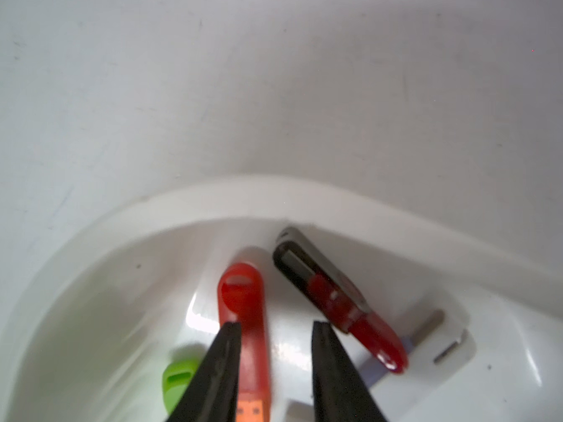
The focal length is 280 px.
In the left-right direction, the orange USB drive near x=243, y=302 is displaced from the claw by 1.0 cm left.
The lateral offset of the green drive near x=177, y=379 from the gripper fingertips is 3.7 cm left.
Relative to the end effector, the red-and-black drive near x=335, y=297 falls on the right.
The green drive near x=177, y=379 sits 11.1 cm from the camera.
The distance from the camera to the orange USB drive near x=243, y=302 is 10.4 cm.
